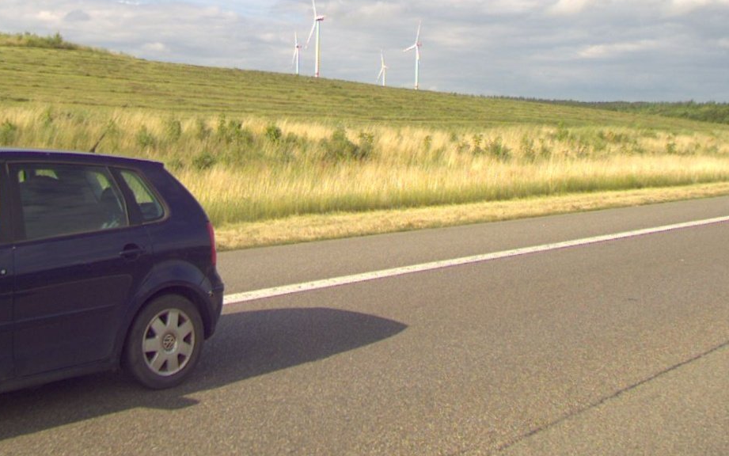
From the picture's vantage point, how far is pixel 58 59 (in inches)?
2458

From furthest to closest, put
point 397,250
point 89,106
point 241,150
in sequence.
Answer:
point 89,106, point 241,150, point 397,250

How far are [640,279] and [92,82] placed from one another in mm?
47422

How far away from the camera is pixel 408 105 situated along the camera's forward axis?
7417 centimetres

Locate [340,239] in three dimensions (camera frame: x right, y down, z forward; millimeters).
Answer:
(-396, 172, 12416)

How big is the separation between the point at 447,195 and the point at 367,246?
9316 mm

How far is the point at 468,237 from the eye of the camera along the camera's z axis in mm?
12984

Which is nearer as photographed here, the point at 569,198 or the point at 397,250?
the point at 397,250

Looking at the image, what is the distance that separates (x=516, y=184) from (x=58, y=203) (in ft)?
64.0

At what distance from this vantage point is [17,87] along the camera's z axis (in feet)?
142

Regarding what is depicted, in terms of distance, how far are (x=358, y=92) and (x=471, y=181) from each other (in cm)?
5624

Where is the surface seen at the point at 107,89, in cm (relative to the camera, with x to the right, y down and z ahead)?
(-1660, -849, 4861)

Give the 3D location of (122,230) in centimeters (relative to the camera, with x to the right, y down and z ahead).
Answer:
(-140, 2, 442)

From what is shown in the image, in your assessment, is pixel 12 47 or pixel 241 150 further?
pixel 12 47

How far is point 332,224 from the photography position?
14.8m

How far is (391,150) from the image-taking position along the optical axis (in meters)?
35.1

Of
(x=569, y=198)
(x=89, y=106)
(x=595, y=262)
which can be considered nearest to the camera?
(x=595, y=262)

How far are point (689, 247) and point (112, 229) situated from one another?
9992 mm

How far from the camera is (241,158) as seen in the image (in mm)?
29776

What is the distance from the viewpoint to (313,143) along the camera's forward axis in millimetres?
37209

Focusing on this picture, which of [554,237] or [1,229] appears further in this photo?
[554,237]

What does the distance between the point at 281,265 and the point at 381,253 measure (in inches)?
67.1

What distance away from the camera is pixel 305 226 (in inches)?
573
